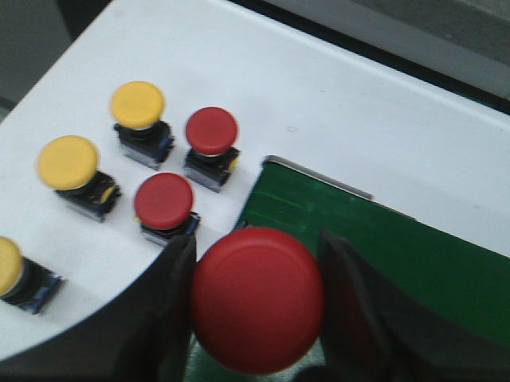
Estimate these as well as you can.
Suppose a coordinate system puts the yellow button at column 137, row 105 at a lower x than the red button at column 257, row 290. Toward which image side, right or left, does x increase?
Right.
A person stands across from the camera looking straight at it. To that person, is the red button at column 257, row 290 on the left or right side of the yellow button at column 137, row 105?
Left.
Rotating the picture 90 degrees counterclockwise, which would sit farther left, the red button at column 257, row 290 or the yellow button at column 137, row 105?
The yellow button.
